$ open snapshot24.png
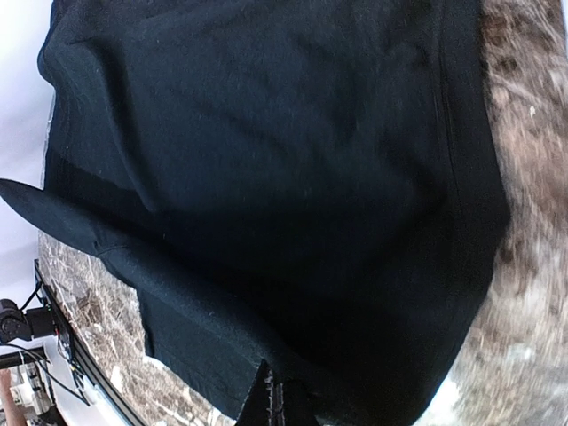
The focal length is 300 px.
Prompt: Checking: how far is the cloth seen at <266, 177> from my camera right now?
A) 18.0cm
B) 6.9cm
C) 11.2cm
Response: A) 18.0cm

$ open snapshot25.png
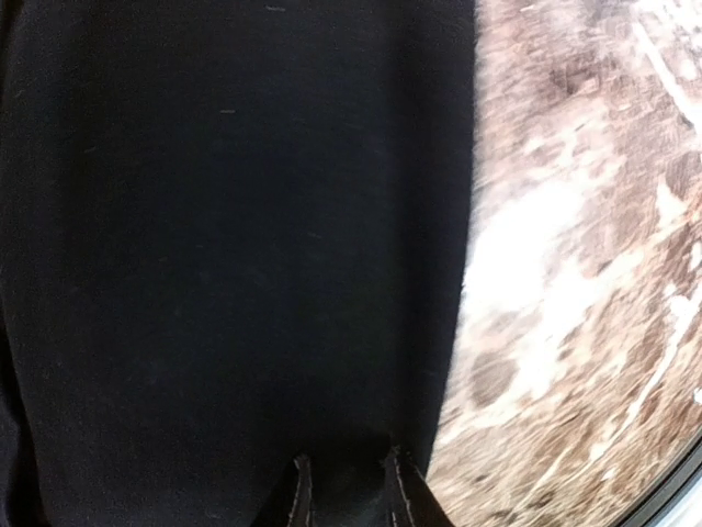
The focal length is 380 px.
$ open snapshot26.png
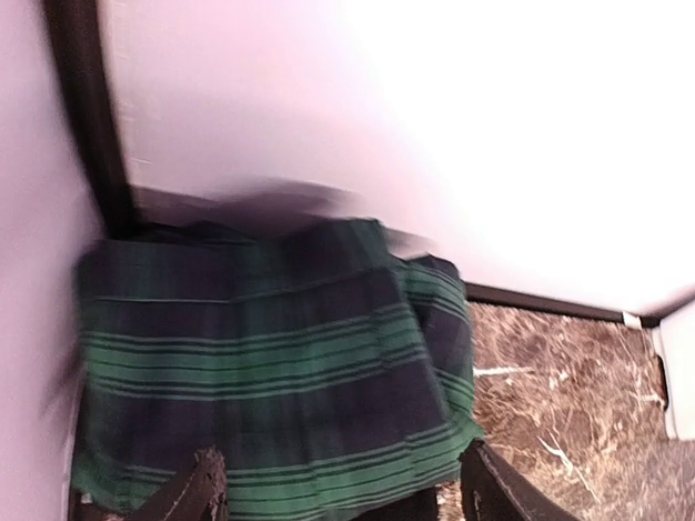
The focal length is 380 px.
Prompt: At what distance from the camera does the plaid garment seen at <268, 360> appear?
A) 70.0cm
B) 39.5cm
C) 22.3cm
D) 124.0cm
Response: C) 22.3cm

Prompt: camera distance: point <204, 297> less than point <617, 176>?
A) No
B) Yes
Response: B) Yes

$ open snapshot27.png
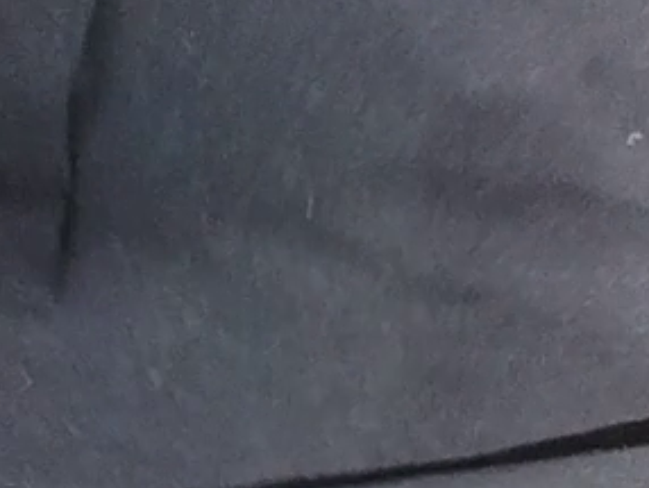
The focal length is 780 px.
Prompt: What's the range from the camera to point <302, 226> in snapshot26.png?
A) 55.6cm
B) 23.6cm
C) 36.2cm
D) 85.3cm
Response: C) 36.2cm

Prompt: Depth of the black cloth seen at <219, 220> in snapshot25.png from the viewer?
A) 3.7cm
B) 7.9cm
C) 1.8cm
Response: B) 7.9cm

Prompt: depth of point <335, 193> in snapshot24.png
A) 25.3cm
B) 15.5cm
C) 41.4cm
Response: B) 15.5cm

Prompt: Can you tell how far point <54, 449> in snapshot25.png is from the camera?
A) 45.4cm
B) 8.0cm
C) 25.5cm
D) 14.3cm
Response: B) 8.0cm

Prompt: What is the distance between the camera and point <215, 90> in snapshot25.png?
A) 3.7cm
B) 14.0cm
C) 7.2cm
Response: C) 7.2cm

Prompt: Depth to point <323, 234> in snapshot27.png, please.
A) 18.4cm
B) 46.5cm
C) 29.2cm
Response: A) 18.4cm

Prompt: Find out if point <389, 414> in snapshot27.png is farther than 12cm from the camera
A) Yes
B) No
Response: A) Yes

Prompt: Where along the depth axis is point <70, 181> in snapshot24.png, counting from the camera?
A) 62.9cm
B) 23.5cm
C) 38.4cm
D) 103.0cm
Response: C) 38.4cm

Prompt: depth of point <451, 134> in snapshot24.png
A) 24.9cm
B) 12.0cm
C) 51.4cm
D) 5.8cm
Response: B) 12.0cm

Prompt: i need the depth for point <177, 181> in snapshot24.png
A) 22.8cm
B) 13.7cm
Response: A) 22.8cm

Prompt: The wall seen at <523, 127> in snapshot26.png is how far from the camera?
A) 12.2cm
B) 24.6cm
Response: B) 24.6cm

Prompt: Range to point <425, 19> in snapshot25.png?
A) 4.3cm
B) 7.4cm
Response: B) 7.4cm

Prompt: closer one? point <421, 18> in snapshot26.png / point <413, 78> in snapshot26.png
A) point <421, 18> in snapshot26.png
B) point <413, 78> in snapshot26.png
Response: A) point <421, 18> in snapshot26.png

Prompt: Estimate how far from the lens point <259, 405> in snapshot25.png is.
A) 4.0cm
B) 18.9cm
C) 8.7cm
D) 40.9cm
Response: C) 8.7cm

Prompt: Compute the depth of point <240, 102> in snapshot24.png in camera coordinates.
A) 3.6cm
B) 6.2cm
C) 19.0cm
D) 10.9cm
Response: C) 19.0cm

